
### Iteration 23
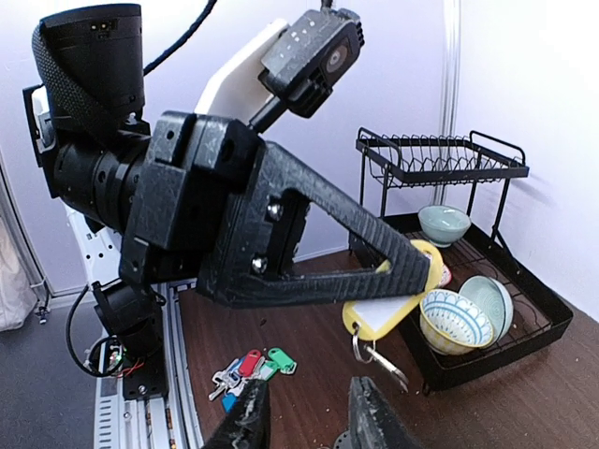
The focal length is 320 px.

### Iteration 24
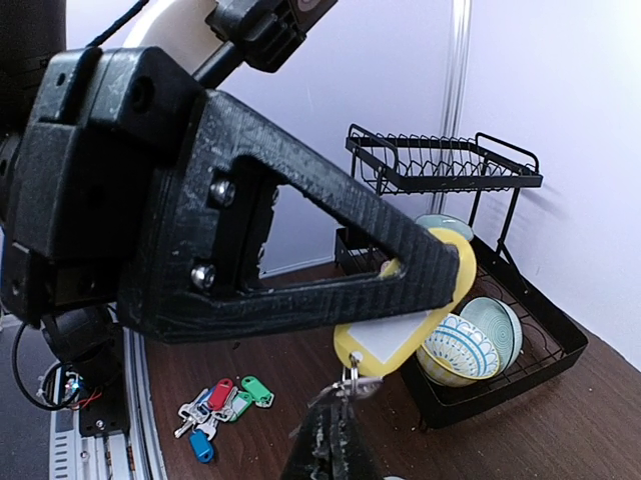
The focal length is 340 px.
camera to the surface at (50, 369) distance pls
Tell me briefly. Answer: Around 14.5 inches.
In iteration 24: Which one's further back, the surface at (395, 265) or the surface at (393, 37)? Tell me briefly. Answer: The surface at (393, 37) is further.
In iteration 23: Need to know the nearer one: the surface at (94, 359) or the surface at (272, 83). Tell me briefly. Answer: The surface at (272, 83), I think.
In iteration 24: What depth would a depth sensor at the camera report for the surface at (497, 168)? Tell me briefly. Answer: Somewhere near 22.2 inches.
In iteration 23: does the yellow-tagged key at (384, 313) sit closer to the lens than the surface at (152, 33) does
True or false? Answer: true
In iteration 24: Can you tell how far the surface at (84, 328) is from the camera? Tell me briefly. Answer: It's roughly 11.9 inches from the lens.
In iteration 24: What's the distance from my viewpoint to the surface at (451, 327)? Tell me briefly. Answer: Estimated at 17.3 inches.
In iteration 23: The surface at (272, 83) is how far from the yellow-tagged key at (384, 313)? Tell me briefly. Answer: approx 4.2 inches
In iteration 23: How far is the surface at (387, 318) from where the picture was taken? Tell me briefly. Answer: That's 4.9 inches.
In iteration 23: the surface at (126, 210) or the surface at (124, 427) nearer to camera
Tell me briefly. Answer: That's the surface at (126, 210).
